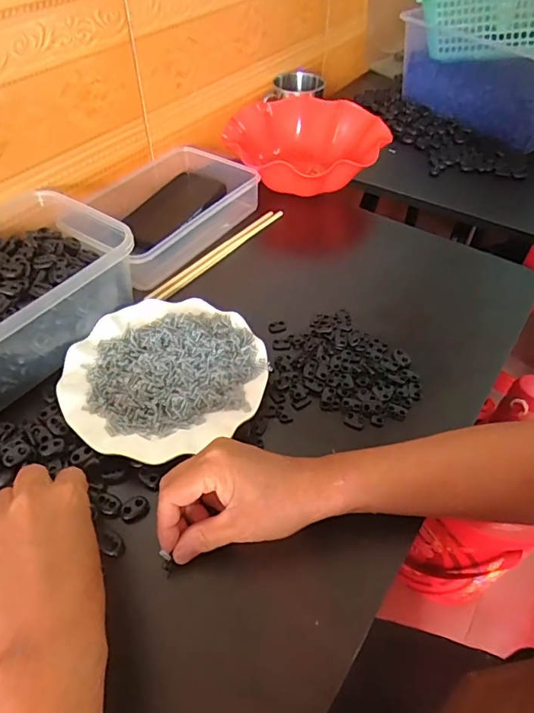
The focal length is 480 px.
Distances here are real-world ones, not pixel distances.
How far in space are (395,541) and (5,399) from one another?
0.351 m

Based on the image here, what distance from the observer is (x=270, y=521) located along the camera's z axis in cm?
32.5

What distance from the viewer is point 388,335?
505mm

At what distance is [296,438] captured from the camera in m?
0.422

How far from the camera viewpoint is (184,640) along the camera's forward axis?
0.328 metres

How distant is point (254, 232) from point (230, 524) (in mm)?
411

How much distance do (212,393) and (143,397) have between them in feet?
0.197

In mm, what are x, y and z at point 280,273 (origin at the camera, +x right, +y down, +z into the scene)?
(17, -105, 615)

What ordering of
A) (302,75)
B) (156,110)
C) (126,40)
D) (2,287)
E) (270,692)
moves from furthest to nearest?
1. (302,75)
2. (156,110)
3. (126,40)
4. (2,287)
5. (270,692)

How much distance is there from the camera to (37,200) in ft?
1.747

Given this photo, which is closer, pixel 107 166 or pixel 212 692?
pixel 212 692

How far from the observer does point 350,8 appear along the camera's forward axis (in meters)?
0.880

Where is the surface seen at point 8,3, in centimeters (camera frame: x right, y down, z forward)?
(-23.8, -32.4, 44.2)

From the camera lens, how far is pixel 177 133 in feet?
2.212

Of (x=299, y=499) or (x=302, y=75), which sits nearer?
(x=299, y=499)

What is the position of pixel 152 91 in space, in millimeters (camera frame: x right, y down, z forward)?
(-146, -339, 618)

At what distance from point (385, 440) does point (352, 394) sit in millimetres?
50

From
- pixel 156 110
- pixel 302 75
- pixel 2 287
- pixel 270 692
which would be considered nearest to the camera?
pixel 270 692

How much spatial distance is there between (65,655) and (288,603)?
16.0cm

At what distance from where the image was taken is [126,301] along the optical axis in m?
0.513

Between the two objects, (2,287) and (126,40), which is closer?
(2,287)

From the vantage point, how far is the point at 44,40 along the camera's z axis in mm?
480
